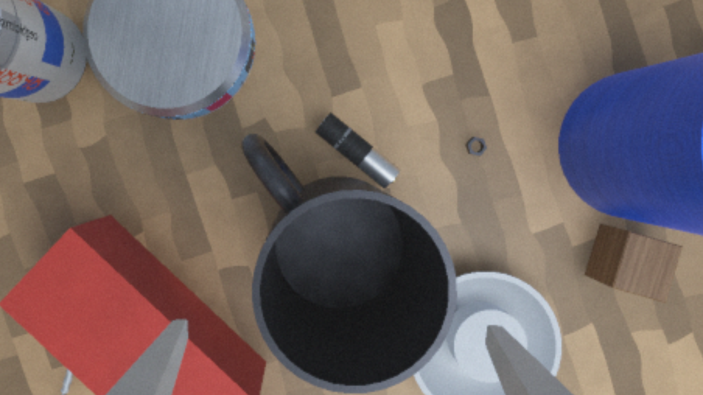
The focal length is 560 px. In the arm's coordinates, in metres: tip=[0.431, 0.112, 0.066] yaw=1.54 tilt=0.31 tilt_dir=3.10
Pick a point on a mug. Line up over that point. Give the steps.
Mug: at (347, 280)
Spot straight below the gripper: (324, 255)
Gap right in the picture ≈ 0.013 m
Gap up in the picture ≈ -0.015 m
Picture right, in the arm's axes = (cos(yaw), sin(yaw)) = (cos(1.54), sin(1.54)) = (0.031, 1.000)
Picture up, in the arm's axes = (-sin(yaw), cos(yaw)) = (-1.000, 0.031)
Move = gap right * picture right + gap up * picture up = 0.013 * (0.031, 1.000) + (-0.015) * (-1.000, 0.031) = (0.015, 0.013) m
Target = tip + move = (0.431, 0.112) + (0.015, 0.013) = (0.446, 0.125) m
Distance to move = sqrt(0.015^2 + 0.013^2) = 0.01985 m
Lined up to begin with (within 0.02 m)? 0.01985 < 0.02, so yes
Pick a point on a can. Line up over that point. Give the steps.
Can: at (168, 34)
Spot straight below the gripper: (324, 255)
Gap right in the picture ≈ -0.081 m
Gap up in the picture ≈ 0.115 m
Picture right, in the arm's axes = (cos(yaw), sin(yaw)) = (cos(1.54), sin(1.54)) = (0.031, 1.000)
Picture up, in the arm's axes = (-sin(yaw), cos(yaw)) = (-1.000, 0.031)
Move = gap right * picture right + gap up * picture up = -0.081 * (0.031, 1.000) + 0.115 * (-1.000, 0.031) = (-0.118, -0.077) m
Target = tip + move = (0.431, 0.112) + (-0.118, -0.077) = (0.313, 0.035) m
Distance to move = sqrt((-0.118)^2 + (-0.077)^2) = 0.141 m
Lined up to begin with (within 0.02 m)? 0.141 >= 0.02, so no
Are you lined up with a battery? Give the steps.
Battery: at (358, 151)
Spot straight below the gripper: (324, 255)
Gap right in the picture ≈ 0.017 m
Gap up in the picture ≈ 0.059 m
Picture right, in the arm's axes = (cos(yaw), sin(yaw)) = (cos(1.54), sin(1.54)) = (0.031, 1.000)
Picture up, in the arm's axes = (-sin(yaw), cos(yaw)) = (-1.000, 0.031)
Move = gap right * picture right + gap up * picture up = 0.017 * (0.031, 1.000) + 0.059 * (-1.000, 0.031) = (-0.058, 0.019) m
Target = tip + move = (0.431, 0.112) + (-0.058, 0.019) = (0.373, 0.131) m
Distance to move = sqrt((-0.058)^2 + 0.019^2) = 0.061 m
Lined up (within 0.02 m)? 0.061 >= 0.02, so no
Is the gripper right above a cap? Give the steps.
Cap: at (472, 338)
Spot straight below the gripper: (324, 255)
Gap right in the picture ≈ 0.078 m
Gap up in the picture ≈ -0.040 m
Picture right, in the arm's axes = (cos(yaw), sin(yaw)) = (cos(1.54), sin(1.54)) = (0.031, 1.000)
Picture up, in the arm's axes = (-sin(yaw), cos(yaw)) = (-1.000, 0.031)
Move = gap right * picture right + gap up * picture up = 0.078 * (0.031, 1.000) + (-0.040) * (-1.000, 0.031) = (0.042, 0.077) m
Target = tip + move = (0.431, 0.112) + (0.042, 0.077) = (0.473, 0.189) m
Distance to move = sqrt(0.042^2 + 0.077^2) = 0.088 m
Lined up (within 0.02 m)? 0.088 >= 0.02, so no
